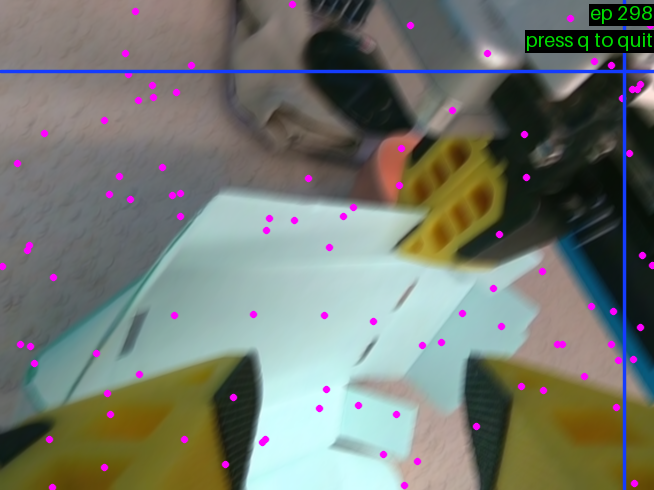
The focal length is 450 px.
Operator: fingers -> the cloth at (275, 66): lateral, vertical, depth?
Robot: 3.1 in left, 0.4 in up and 13.8 in forward.
